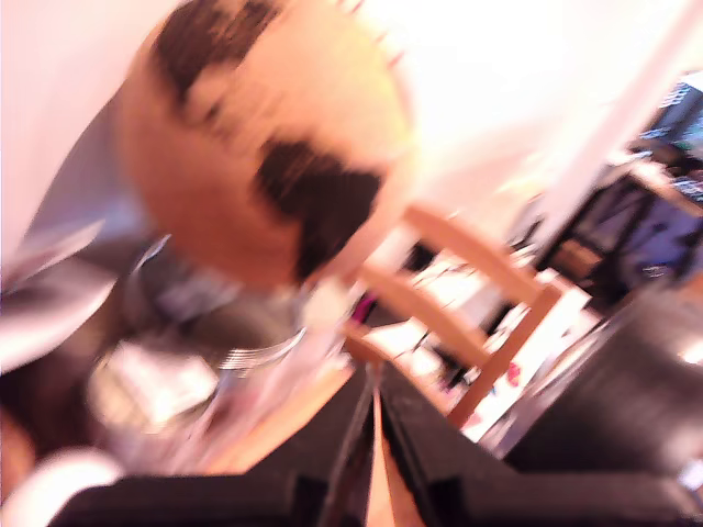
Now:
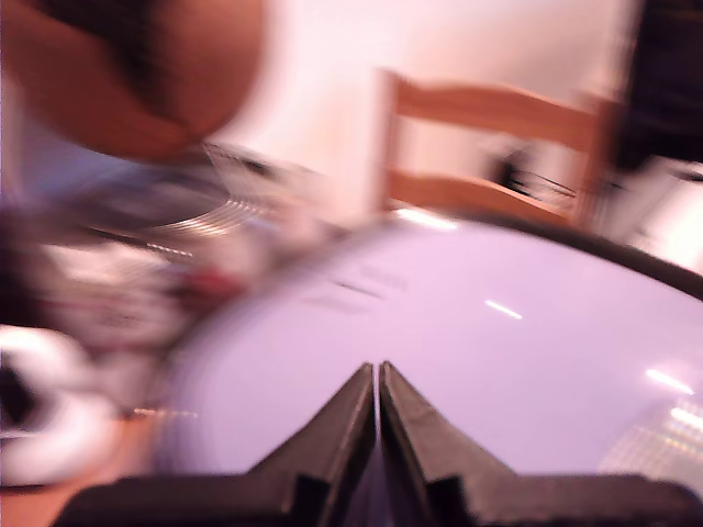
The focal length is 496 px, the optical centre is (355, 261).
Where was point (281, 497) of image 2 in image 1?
on the gripper
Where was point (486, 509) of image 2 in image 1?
on the gripper
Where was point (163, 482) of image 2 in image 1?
on the gripper
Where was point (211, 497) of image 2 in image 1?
on the gripper
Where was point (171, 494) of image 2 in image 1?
on the gripper
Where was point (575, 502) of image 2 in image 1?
on the gripper
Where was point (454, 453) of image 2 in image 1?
on the gripper
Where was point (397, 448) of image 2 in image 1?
on the gripper
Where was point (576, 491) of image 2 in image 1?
on the gripper
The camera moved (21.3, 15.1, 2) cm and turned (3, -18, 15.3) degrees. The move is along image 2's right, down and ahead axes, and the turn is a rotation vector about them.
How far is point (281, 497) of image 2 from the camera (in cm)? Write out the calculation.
Same point in image 1: it moves with the camera, so can't triangulate
Depth ≈ 5.5 cm
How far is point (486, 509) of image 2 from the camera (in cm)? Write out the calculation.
Same point in image 1: it moves with the camera, so can't triangulate
Depth ≈ 5.2 cm
